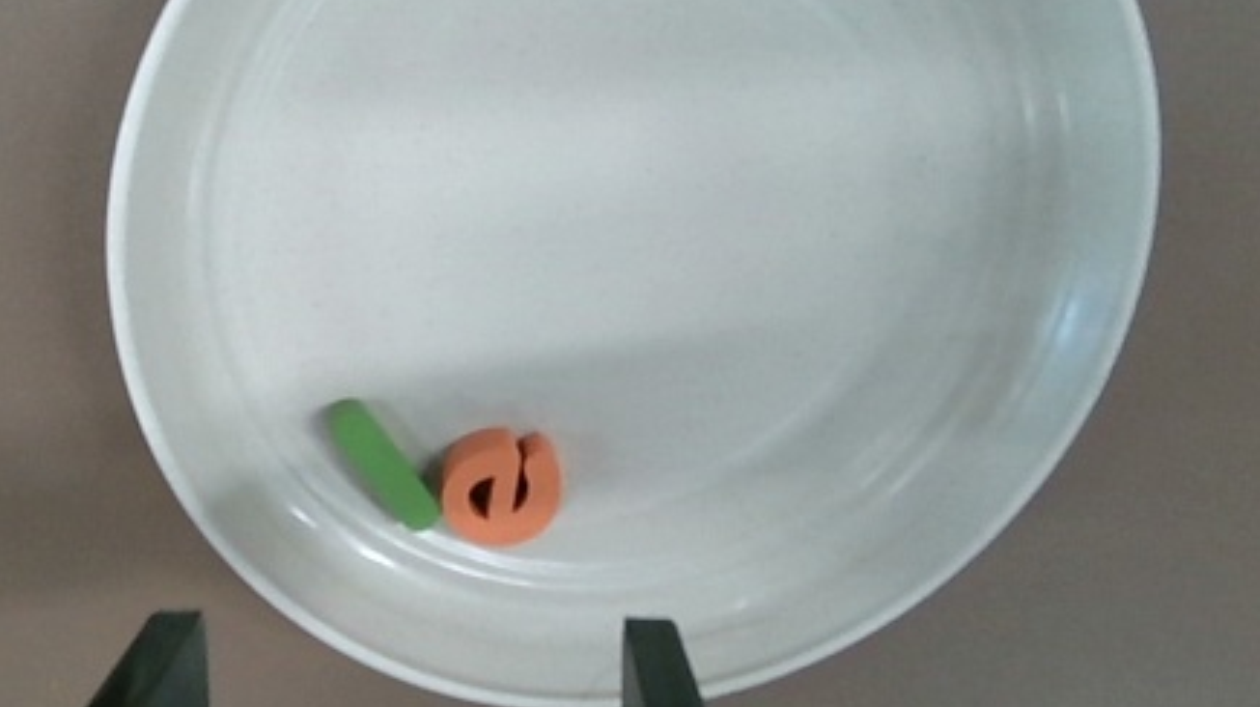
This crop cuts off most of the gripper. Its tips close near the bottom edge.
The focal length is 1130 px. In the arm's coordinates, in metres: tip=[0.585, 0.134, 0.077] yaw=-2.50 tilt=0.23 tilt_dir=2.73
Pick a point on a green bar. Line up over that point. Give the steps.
Green bar: at (375, 456)
Spot straight below the gripper: (397, 452)
Error right in the image ~ -0.005 m
Error up in the image ~ -0.001 m
Image right, in the arm's axes = (cos(yaw), sin(yaw)) = (cos(-2.50), sin(-2.50)) = (-0.801, -0.598)
Image up, in the arm's axes = (-sin(yaw), cos(yaw)) = (0.598, -0.801)
Move = error right * image right + error up * image up = -0.005 * (-0.801, -0.598) + (-0.001) * (0.598, -0.801) = (0.003, 0.004) m
Target = tip + move = (0.585, 0.134) + (0.003, 0.004) = (0.588, 0.138) m
Length of the move = sqrt(0.003**2 + 0.004**2) = 0.005 m
Lined up before the move (within 0.02 m)? 0.005 < 0.02, so yes
